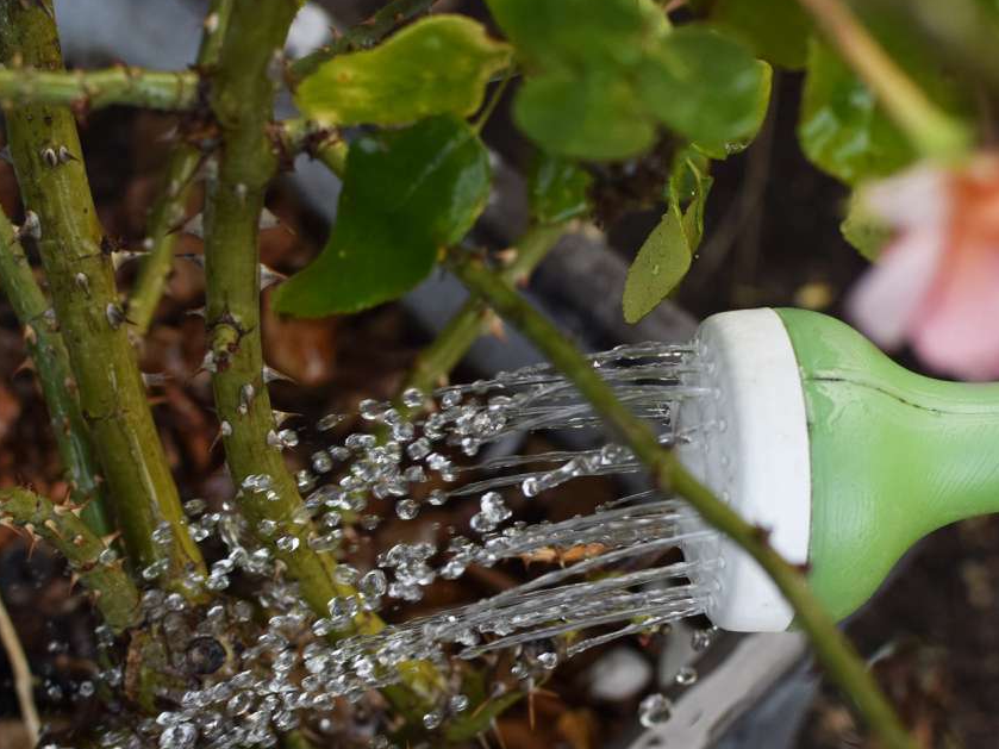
Looking at this photo, what's the depth of the green leaf @ column 393, row 217, in centimeters? Round it. Reply in plain English. Depth: 34 cm.
